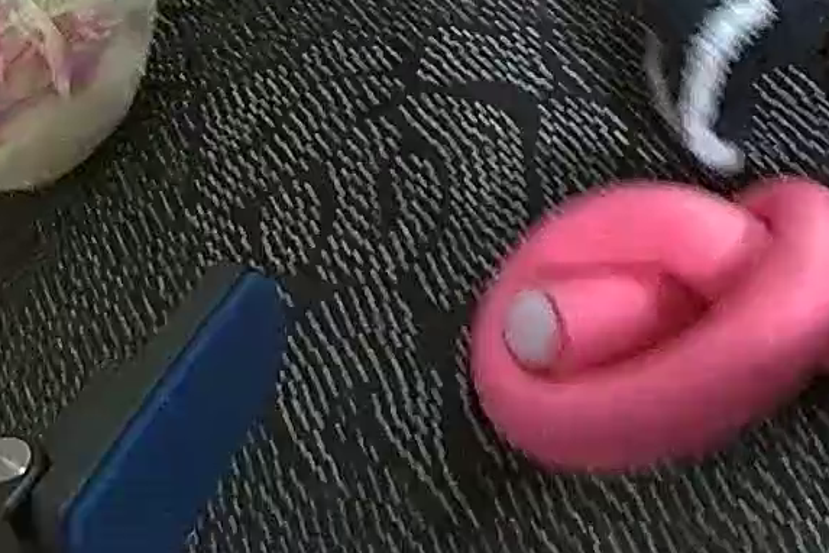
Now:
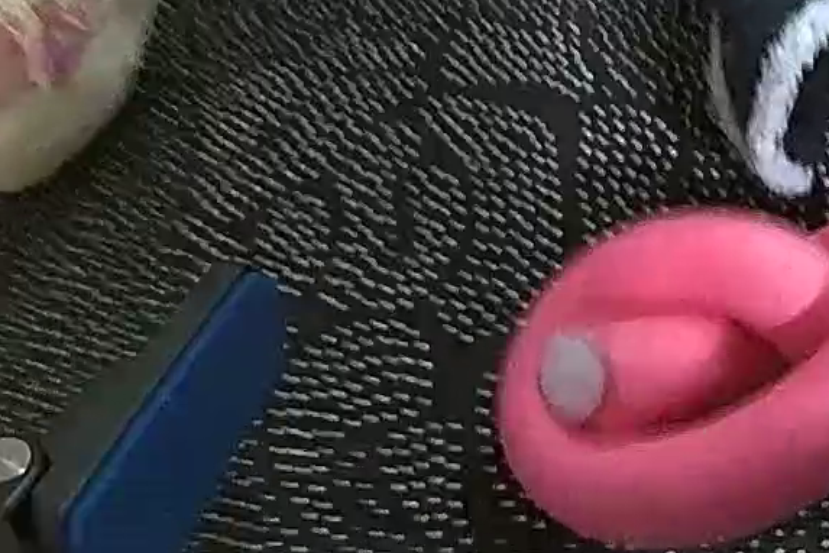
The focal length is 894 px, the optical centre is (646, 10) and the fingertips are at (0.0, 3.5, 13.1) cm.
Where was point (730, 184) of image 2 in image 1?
[672, 164]
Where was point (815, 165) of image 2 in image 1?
[743, 144]
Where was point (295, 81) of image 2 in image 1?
[286, 85]
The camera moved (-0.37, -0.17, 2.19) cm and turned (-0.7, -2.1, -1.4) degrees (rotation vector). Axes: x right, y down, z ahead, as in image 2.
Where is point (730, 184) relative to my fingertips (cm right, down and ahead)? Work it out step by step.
Same point in image 1: (672, 164)
Lens distortion: small
Without the rotation = (672, 164) rotated by (0.7, 2.1, 1.4) degrees = (701, 154)
Shift in y = 154 - 184 = -30 px
Pixels from centre = 154 - 10 = 144 px
Depth = (focal length * move down - pixels from centre * move ahead) / shift = (894 * (-0.17) - 144 * 2.19) / (-30) = (-151.98 - 315.36) / (-30) = -467.34 / (-30) = 15.6 cm
Right of the camera = (x - centre x) * depth / focal length = (730 - 646) * 15.6 / 894 = 1.5 cm
Down from the camera = (y - centre y) * depth / focal length = (184 - 10) * 15.6 / 894 = 3.0 cm
Offset = (right, down, depth) - fingertips = (1.5, 3.0, 15.6) - (0.0, 3.5, 13.1) = (1.5, -0.5, 2.5) cm
Between the fingers? no
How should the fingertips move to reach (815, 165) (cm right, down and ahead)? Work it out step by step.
Same point in image 1: (743, 144)
Lens distortion: small
Without the rotation = (743, 144) rotated by (0.7, 2.1, 1.4) degrees = (773, 136)
Shift in x = 773 - 815 = -42 px
Pixels from centre = 773 - 646 = 127 px
Depth = (focal length * move right - pixels from centre * move ahead) / shift = (894 * (-0.37) - 127 * 2.19) / (-42) = (-330.78 - 278.13) / (-42) = -608.91 / (-42) = 14.5 cm
Right of the camera = (x - centre x) * depth / focal length = (815 - 646) * 14.5 / 894 = 2.7 cm
Down from the camera = (y - centre y) * depth / focal length = (165 - 10) * 14.5 / 894 = 2.5 cm
Offset = (right, down, depth) - fingertips = (2.7, 2.5, 14.5) - (0.0, 3.5, 13.1) = (2.7, -1.0, 1.4) cm
Between the fingers? no
